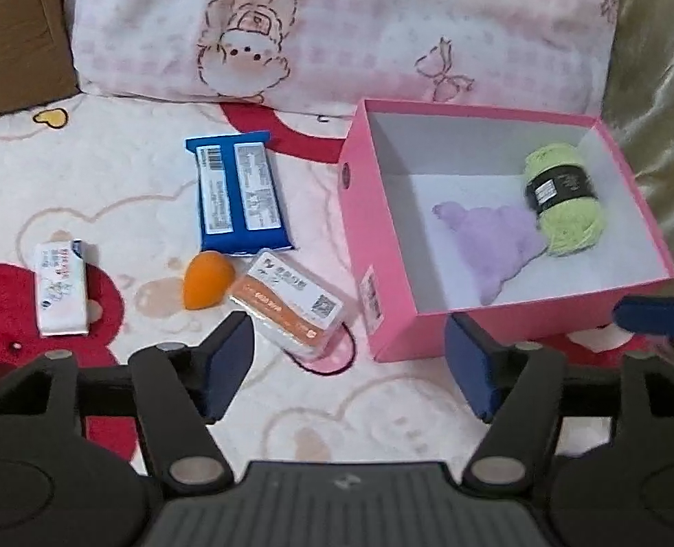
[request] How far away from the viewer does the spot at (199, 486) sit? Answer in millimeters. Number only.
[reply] 61
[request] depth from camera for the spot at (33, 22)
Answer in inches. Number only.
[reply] 15.0
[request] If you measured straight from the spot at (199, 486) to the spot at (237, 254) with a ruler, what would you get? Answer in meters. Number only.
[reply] 0.388
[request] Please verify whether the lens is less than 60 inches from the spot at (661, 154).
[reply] Yes
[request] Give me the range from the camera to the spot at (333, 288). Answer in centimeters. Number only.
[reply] 45.5
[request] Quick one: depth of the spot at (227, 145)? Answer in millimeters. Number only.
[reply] 464
